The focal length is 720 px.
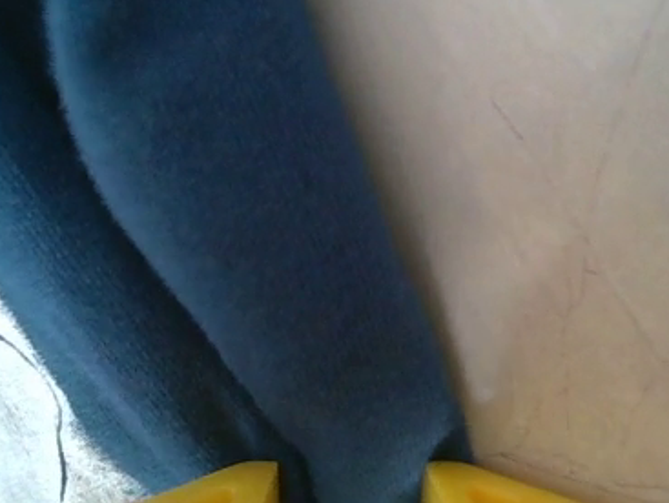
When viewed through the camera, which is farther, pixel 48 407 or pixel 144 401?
pixel 48 407

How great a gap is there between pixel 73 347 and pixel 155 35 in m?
0.05

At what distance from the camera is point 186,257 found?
7.6 cm

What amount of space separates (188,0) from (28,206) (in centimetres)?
3.4

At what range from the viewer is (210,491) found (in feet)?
0.27

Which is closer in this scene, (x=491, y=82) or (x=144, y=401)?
(x=491, y=82)

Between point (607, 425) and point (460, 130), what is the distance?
0.108ft

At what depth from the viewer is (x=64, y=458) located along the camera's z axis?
0.12 m

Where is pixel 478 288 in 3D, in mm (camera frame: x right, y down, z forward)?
(15, 4, 73)

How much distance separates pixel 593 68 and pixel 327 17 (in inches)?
1.02

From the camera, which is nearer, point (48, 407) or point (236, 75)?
point (236, 75)

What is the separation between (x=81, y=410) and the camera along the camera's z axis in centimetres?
10.9

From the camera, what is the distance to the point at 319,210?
0.07 metres

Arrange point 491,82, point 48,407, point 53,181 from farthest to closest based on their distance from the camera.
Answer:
point 48,407, point 53,181, point 491,82

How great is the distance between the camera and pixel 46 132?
8.4 cm

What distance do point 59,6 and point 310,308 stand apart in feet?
0.13

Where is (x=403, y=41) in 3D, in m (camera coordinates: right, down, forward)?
(0.006, -0.019, 0.063)

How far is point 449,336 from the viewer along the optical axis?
7.9cm

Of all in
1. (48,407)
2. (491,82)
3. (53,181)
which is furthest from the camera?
(48,407)

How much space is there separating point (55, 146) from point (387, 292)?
4.3 cm

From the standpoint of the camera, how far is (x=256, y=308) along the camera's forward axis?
77 mm

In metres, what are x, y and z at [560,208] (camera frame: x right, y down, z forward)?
(0.020, -0.004, 0.062)

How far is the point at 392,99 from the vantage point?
0.220 feet
